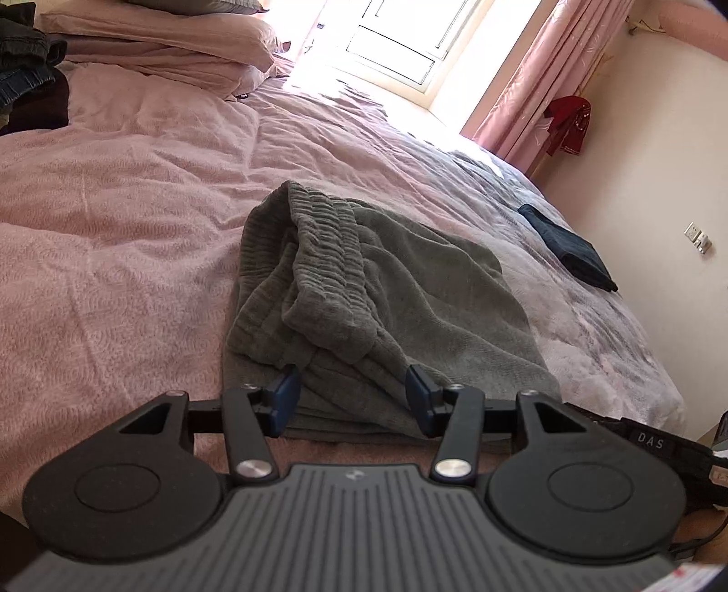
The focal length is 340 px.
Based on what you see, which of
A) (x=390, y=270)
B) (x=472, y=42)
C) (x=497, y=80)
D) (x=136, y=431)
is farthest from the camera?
(x=472, y=42)

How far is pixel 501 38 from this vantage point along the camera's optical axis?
1725 millimetres

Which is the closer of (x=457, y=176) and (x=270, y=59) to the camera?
(x=270, y=59)

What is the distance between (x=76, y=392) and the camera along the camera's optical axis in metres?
0.119

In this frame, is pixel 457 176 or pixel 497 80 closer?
pixel 457 176

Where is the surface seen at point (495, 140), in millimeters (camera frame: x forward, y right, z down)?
(1941, 923, -976)

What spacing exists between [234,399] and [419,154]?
85.5cm

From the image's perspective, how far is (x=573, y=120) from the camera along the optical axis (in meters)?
1.757

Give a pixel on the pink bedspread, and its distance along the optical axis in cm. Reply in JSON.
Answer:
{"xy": [114, 219], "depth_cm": 22.3}

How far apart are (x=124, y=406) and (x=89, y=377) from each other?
0.026m

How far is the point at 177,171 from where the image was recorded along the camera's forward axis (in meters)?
0.318

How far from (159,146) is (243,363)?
349 mm

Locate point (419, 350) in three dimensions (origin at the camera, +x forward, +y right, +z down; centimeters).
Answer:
(20.4, 4.0, 3.7)

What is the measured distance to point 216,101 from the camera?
1.785 feet

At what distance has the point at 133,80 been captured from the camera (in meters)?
0.483

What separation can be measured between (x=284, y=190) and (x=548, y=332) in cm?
42.1

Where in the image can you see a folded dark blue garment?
(568, 247)

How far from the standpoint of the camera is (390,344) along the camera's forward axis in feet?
0.535

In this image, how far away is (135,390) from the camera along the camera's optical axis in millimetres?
142
